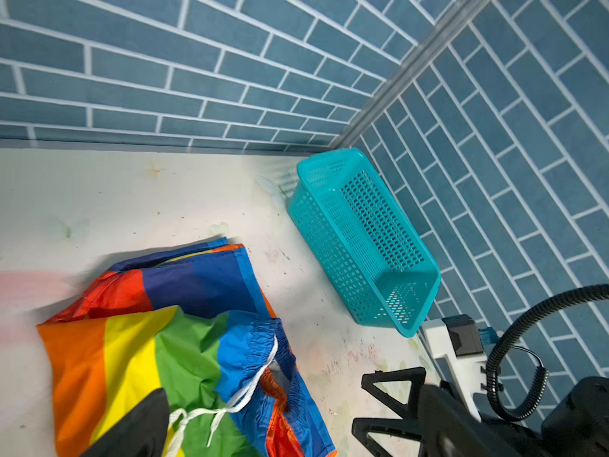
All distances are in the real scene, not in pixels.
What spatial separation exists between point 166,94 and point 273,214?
0.838 feet

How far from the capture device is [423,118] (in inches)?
24.50

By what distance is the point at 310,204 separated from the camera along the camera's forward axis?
48.0cm

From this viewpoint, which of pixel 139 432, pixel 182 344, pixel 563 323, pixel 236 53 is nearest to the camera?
pixel 139 432

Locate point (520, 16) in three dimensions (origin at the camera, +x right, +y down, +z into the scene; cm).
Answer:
(38.4, -35.1, 50.3)

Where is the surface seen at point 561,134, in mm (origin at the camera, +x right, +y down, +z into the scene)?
(451, -153, 484)

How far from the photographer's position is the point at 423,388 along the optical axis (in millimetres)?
89

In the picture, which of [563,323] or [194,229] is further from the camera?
[563,323]

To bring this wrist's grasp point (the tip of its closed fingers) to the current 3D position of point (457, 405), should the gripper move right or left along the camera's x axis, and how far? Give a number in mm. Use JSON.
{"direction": "right", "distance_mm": 51}

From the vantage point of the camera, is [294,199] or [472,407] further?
[294,199]

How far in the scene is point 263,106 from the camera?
50.5 centimetres

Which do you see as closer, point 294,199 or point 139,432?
point 139,432

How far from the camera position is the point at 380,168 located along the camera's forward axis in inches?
27.50

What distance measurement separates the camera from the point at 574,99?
47.1cm

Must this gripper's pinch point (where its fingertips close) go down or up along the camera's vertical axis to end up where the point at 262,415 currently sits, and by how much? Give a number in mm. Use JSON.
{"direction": "down", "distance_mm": 137}

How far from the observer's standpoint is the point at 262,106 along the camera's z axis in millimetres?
504

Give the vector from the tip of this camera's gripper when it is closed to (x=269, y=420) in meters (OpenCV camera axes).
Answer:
(-0.034, 0.138, 0.175)

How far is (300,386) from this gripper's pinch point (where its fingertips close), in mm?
286

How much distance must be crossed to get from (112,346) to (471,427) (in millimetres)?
305

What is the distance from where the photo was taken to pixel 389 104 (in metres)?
0.66

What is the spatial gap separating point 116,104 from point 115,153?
0.214ft

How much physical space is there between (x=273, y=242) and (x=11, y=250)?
1.137ft

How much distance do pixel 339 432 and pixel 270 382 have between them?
184mm

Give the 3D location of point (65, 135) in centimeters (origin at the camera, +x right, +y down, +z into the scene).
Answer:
(-33.9, -12.4, 35.8)

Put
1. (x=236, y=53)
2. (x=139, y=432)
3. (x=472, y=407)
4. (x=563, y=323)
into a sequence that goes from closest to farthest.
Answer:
(x=139, y=432)
(x=472, y=407)
(x=236, y=53)
(x=563, y=323)

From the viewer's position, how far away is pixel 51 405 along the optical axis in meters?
0.23

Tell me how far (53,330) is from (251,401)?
21.6cm
